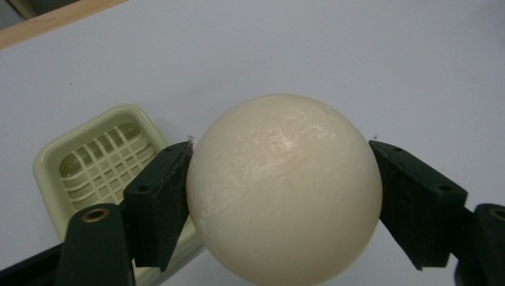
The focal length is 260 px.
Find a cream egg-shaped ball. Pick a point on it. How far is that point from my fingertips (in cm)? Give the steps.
Where the fingertips would meet: at (274, 160), depth ≈ 11.4 cm
Cream egg-shaped ball: at (285, 187), depth ≈ 7.2 cm
Ahead = object depth - fingertip depth = 7.2 - 11.4 = -4.2 cm
Right of the fingertips ≈ 0.0 cm
Down from the fingertips ≈ 0.5 cm
Straight-line distance = √(ahead² + right² + down²) = √((-4.2)² + 0.0² + 0.5²) = 4.2 cm
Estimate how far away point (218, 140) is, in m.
0.084
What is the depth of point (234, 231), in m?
0.073
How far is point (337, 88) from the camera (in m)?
0.250
